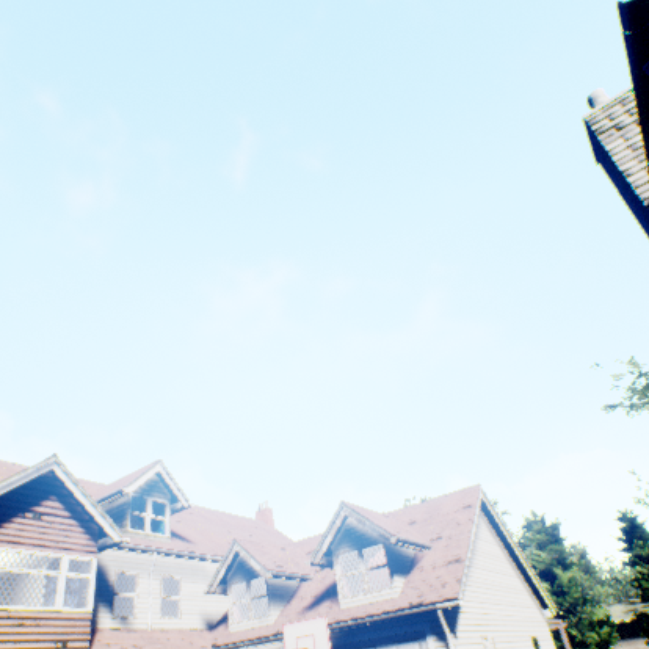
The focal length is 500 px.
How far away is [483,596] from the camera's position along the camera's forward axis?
51.9 feet

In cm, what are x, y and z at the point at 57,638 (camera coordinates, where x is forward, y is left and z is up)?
(1250, 752, -880)

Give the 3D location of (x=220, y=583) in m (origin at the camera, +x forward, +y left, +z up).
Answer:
(18.04, 4.08, -10.10)

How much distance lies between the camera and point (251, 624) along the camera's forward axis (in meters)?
16.6

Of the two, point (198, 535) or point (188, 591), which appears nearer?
point (188, 591)

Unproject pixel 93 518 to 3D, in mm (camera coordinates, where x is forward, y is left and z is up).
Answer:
(15086, 7539, -6299)

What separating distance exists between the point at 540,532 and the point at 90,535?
1748 inches

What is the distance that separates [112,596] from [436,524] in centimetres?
1167

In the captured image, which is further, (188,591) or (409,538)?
(188,591)

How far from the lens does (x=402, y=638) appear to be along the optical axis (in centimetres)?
1350

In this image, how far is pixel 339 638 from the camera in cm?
1445

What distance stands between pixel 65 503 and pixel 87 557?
5.94 ft

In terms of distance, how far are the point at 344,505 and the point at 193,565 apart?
7564mm

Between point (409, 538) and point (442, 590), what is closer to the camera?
point (442, 590)

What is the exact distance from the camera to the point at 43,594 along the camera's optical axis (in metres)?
16.0

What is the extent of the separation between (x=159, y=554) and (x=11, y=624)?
625 centimetres

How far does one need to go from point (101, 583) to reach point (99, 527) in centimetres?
214

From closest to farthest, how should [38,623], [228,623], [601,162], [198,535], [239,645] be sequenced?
[601,162], [38,623], [239,645], [228,623], [198,535]

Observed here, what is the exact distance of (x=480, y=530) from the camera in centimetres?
1850

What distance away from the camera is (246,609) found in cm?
1814

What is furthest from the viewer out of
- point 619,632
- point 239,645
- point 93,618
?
point 619,632

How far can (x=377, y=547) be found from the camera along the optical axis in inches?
704

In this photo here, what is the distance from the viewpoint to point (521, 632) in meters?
17.2
